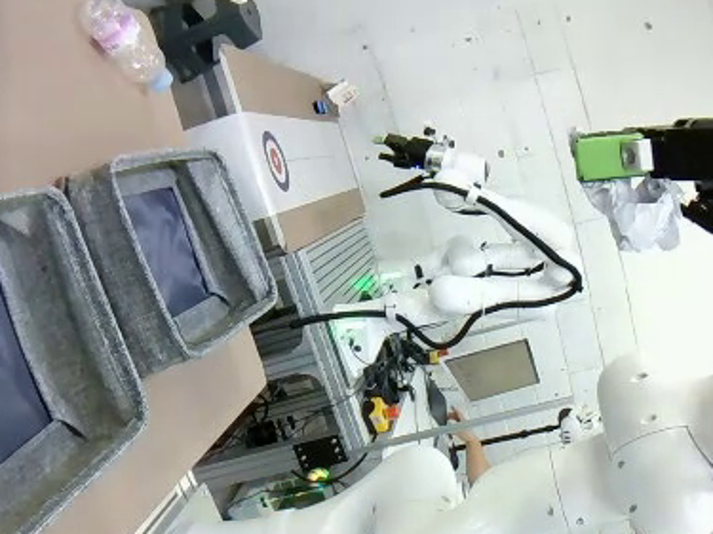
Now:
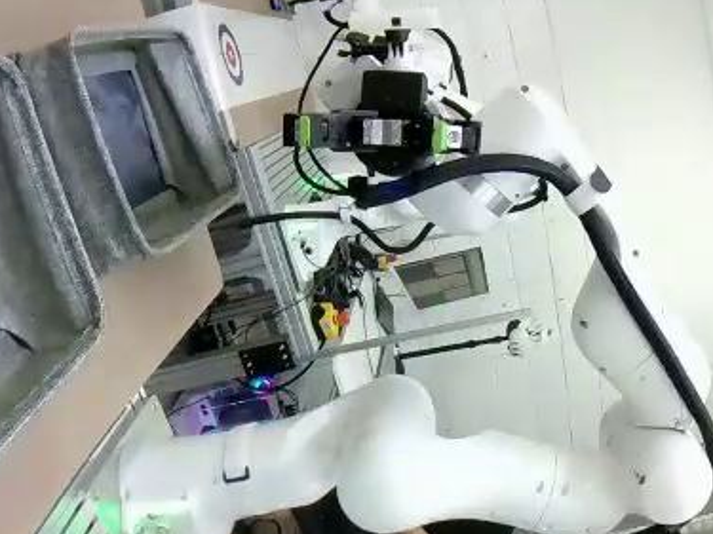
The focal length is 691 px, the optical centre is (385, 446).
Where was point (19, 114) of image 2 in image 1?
[68, 236]
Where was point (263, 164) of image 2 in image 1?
[311, 267]
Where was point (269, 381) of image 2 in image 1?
[324, 473]
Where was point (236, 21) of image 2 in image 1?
[281, 128]
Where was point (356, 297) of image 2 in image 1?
[407, 391]
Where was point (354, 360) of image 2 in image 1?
[405, 452]
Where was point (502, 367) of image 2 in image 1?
[558, 457]
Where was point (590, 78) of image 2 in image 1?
hidden
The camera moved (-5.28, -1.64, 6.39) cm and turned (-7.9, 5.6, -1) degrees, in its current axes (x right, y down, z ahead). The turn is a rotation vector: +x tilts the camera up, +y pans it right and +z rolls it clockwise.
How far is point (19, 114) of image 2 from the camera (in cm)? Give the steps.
In image 1: (68, 236)
Lens distortion: too large to triangulate
Estimated depth: about 38.8 cm
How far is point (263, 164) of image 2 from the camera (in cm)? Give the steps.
In image 1: (311, 267)
Lens distortion: too large to triangulate
Estimated depth: about 174.3 cm
